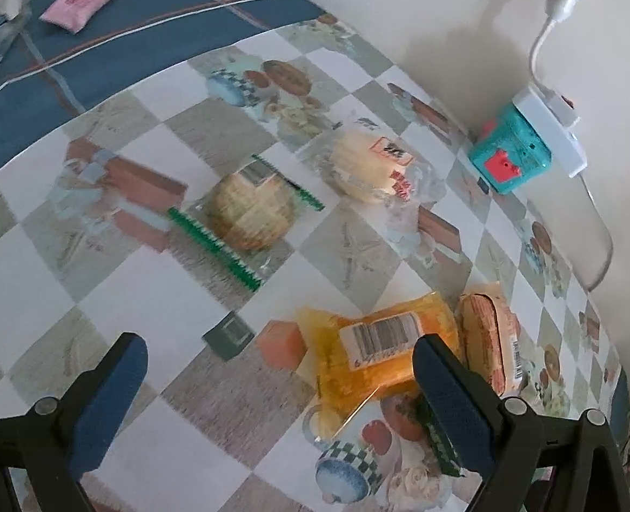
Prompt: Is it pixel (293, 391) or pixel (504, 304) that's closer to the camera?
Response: Pixel (293, 391)

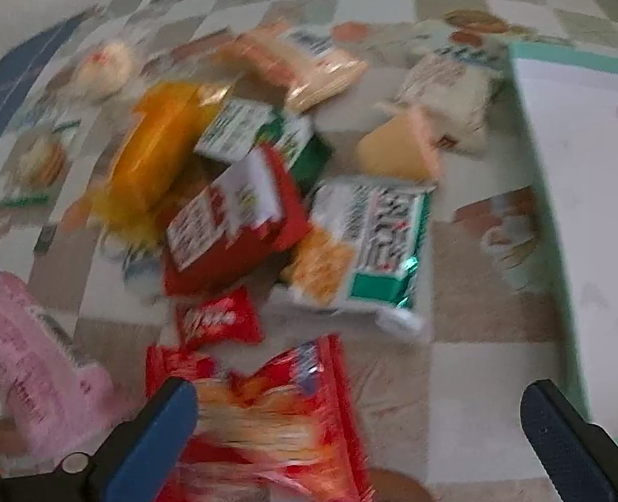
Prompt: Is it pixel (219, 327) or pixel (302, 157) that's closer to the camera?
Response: Pixel (219, 327)

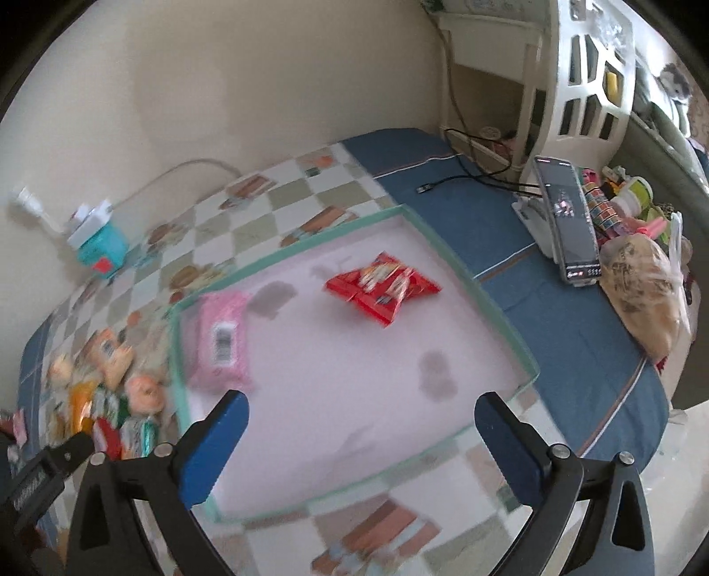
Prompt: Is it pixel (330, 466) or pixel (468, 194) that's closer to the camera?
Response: Pixel (330, 466)

